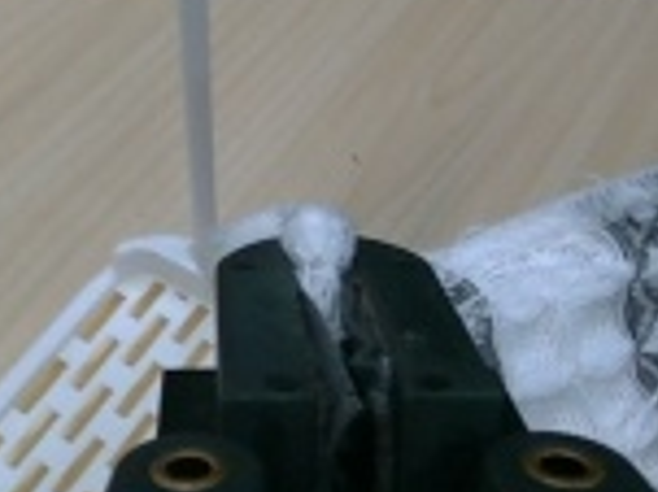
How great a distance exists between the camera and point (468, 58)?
1.371 ft

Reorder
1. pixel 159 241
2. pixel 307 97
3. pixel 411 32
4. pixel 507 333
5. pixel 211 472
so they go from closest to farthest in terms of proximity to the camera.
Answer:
pixel 211 472
pixel 507 333
pixel 159 241
pixel 307 97
pixel 411 32

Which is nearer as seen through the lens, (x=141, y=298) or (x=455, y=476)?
(x=455, y=476)

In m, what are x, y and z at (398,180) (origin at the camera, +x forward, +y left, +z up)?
(0.372, -0.026, 0.025)

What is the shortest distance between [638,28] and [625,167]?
88mm

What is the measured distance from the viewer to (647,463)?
104 millimetres

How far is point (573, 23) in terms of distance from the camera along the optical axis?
1.434 feet

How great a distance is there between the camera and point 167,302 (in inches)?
12.23

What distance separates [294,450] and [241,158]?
30.2 cm

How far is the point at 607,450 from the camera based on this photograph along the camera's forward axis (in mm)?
73

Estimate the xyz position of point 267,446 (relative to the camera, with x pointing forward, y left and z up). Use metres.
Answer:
(0.078, 0.005, -0.016)

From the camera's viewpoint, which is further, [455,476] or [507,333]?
[507,333]

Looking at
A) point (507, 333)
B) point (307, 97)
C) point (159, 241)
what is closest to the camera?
point (507, 333)

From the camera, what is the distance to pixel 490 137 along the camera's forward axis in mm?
390

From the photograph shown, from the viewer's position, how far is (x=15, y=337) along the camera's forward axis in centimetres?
31.2

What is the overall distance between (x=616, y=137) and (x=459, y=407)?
0.338m

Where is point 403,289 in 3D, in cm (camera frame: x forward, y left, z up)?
(9.4, -0.7, -0.4)

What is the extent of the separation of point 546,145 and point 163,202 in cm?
15.5

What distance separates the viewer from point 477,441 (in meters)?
0.078

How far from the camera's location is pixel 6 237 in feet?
1.109

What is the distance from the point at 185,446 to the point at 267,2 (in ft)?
1.260

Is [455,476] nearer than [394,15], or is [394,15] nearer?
[455,476]
